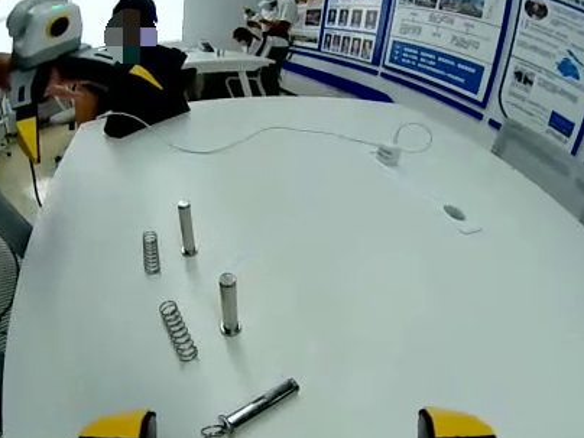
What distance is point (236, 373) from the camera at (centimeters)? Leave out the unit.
19.5

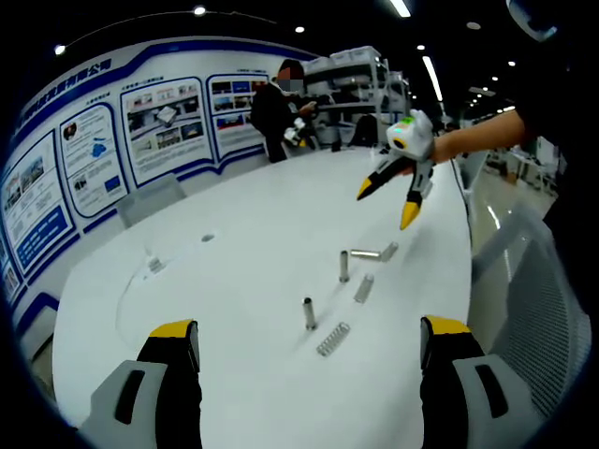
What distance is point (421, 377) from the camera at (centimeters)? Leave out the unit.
15.6

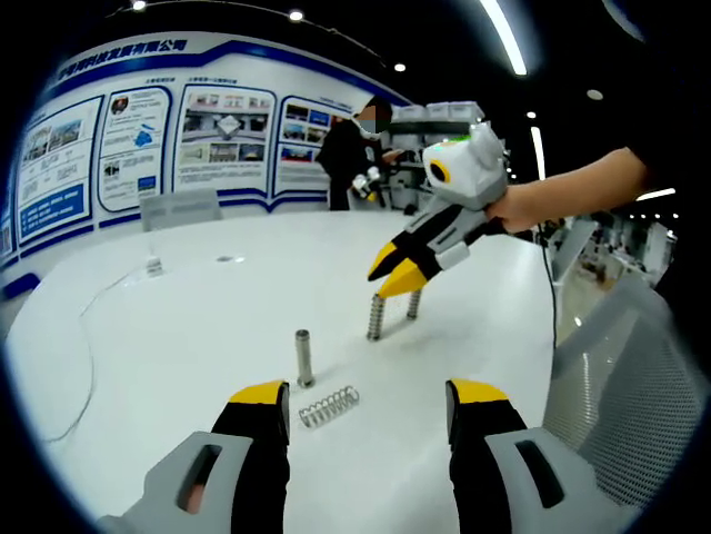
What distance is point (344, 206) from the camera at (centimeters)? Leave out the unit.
156.5

